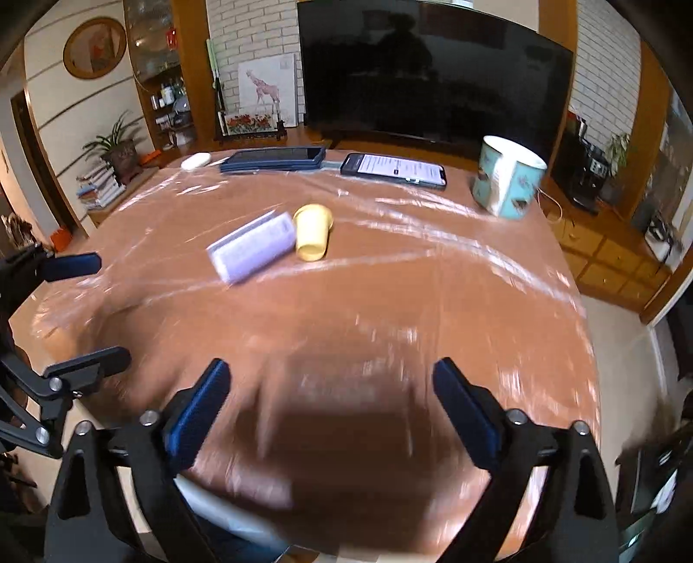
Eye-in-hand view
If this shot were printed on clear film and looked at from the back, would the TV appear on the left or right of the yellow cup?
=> Left
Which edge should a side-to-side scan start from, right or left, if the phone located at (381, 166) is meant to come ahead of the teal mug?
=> Left
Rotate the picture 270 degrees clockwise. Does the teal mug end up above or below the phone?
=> Above
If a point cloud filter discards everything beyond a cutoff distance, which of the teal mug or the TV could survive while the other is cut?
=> The teal mug
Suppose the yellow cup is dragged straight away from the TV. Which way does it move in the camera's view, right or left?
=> Left
